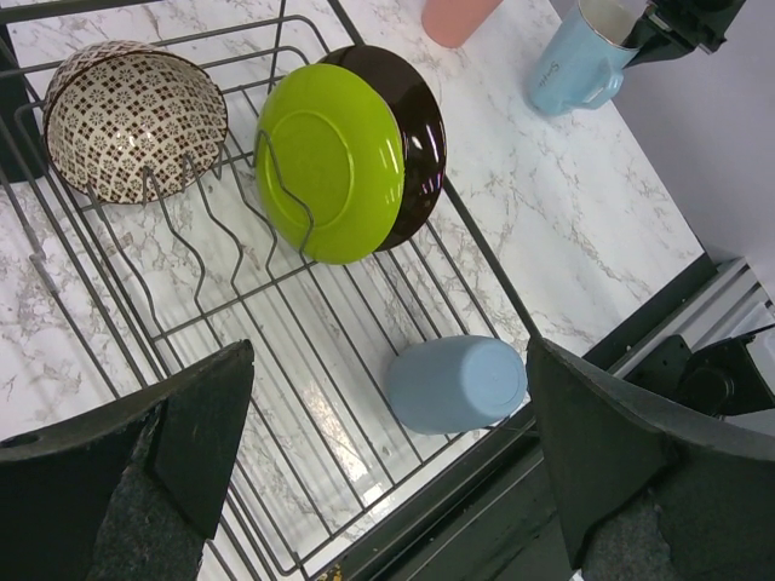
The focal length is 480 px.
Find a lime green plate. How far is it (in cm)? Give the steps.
Position in the image: (332, 130)
Edges: (329, 65), (329, 262)
Size in the image = 262 - 65 = 197 px
Actual size ~ 14.3 cm
Distance = focal length * actual size / size in the image = 480 * 14.3 / 197 = 34.8 cm
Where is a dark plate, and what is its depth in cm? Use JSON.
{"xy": [383, 69], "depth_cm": 33.7}
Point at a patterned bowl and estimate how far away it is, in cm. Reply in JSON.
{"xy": [130, 108], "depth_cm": 34.6}
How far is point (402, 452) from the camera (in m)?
0.409
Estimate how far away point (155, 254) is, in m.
0.374
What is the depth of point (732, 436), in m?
0.074
